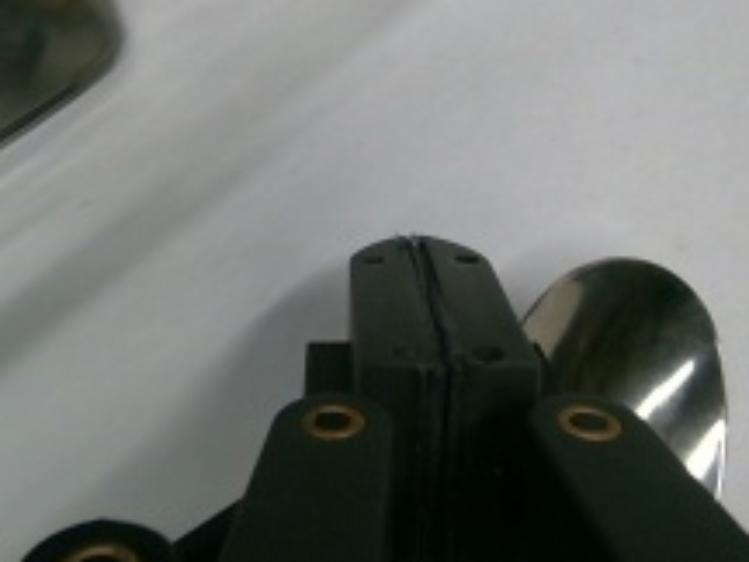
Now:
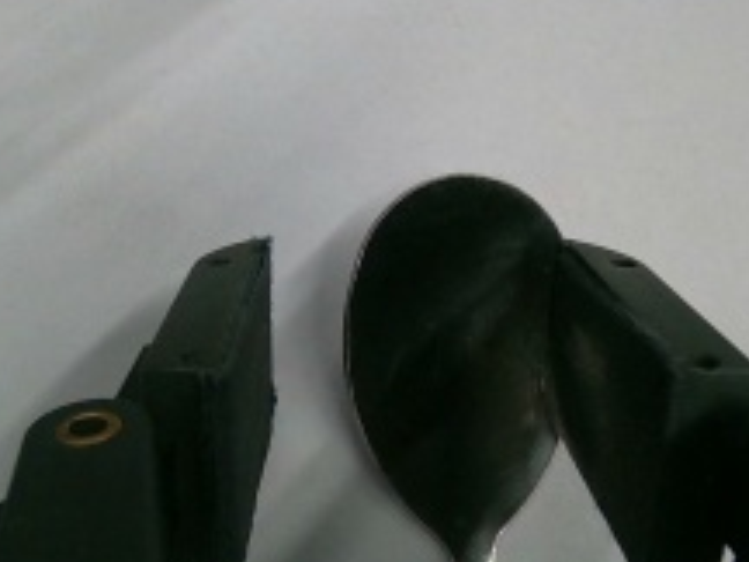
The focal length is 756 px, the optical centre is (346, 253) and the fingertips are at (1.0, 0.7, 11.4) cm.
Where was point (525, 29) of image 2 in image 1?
[714, 67]
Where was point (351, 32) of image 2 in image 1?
[519, 71]
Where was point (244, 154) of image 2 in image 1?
[401, 205]
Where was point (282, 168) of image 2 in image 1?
[441, 221]
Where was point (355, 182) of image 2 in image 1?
[519, 239]
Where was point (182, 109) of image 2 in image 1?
[337, 154]
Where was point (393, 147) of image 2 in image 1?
[562, 203]
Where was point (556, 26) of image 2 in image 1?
out of view
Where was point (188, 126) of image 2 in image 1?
[344, 173]
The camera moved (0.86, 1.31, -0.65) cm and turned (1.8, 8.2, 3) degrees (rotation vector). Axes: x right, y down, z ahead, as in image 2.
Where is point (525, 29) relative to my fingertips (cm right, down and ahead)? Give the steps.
Same point in image 1: (714, 67)
Lens distortion: small
Without the rotation = (714, 67) rotated by (-1.8, -8.2, -3) degrees = (577, 86)
Shift in y = 86 − 29 = 57 px
Pixels from centre = 86 − 253 = -167 px
Depth = (focal length × move down − pixels from centre × move ahead) / shift = (756 × 1.31 − (-167) × (-0.65)) / 57 = (990.36 − 108.55) / 57 = 881.81 / 57 = 15.5 cm
Right of the camera = (x − centre x) × depth / focal length = (525 − 346) × 15.5 / 756 = 3.7 cm
Down from the camera = (y − centre y) × depth / focal length = (29 − 253) × 15.5 / 756 = -4.6 cm
From the fingertips = (right, down, depth) − fingertips = (3.7, -4.6, 15.5) − (1.0, 0.7, 11.4) = (2.7, -5.3, 4.1) cm
Would the fingertips close on that exact spot? no
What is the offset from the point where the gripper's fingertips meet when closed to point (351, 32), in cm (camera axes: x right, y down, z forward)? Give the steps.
Same point in image 1: (519, 71)
Lens distortion: small
Without the rotation = (519, 71) rotated by (-1.8, -8.2, -3) degrees = (398, 94)
Shift in y = 94 − 32 = 62 px
Pixels from centre = 94 − 253 = -159 px
Depth = (focal length × move down − pixels from centre × move ahead) / shift = (756 × 1.31 − (-159) × (-0.65)) / 62 = (990.36 − 103.35) / 62 = 887.01 / 62 = 14.3 cm
Right of the camera = (x − centre x) × depth / focal length = (351 − 346) × 14.3 / 756 = 0.1 cm
Down from the camera = (y − centre y) × depth / focal length = (32 − 253) × 14.3 / 756 = -4.2 cm
From the fingertips = (right, down, depth) − fingertips = (0.1, -4.2, 14.3) − (1.0, 0.7, 11.4) = (-0.9, -4.9, 2.9) cm
Would the fingertips close on that exact spot? no
